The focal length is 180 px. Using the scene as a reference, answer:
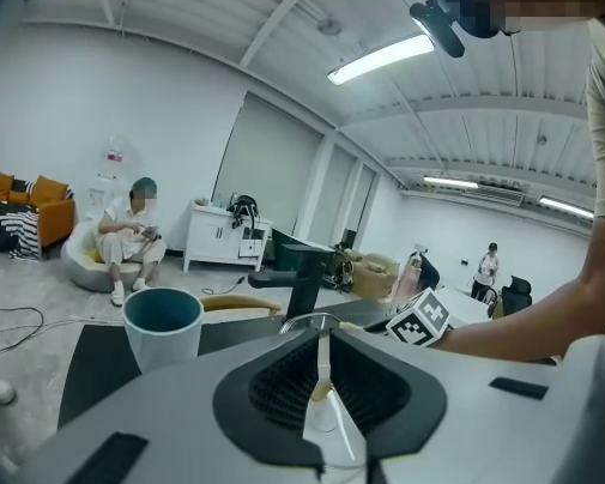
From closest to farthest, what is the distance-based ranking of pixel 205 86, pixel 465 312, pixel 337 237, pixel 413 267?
pixel 413 267
pixel 465 312
pixel 205 86
pixel 337 237

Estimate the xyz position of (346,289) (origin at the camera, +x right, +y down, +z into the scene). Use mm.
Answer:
(722, 789, 2859)

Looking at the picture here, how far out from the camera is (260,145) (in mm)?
2581

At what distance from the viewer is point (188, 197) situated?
2185 mm

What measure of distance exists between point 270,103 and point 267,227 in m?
1.953

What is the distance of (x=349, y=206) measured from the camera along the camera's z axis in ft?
12.084

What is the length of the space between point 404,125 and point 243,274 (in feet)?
10.899

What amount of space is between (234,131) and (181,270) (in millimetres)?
2008

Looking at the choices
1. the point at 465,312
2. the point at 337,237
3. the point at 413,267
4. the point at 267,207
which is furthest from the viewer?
the point at 337,237

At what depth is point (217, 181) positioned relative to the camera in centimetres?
240.5

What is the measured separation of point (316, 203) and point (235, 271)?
1845 millimetres

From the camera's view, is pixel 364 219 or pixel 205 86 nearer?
pixel 205 86

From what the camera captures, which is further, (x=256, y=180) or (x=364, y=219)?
(x=364, y=219)

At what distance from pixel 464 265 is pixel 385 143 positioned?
3.331m

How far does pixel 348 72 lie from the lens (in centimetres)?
136.9

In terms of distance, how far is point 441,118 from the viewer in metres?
1.730

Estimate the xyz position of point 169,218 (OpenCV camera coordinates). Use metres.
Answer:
(-1.760, -0.296, 2.115)

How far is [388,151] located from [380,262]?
244.2 cm

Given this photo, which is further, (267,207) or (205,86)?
(267,207)

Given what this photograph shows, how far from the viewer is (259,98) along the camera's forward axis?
7.548 feet

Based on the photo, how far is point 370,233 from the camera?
4.219 m

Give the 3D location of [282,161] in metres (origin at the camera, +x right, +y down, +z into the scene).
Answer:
(-0.356, -1.347, 2.848)

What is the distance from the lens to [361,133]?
3014mm
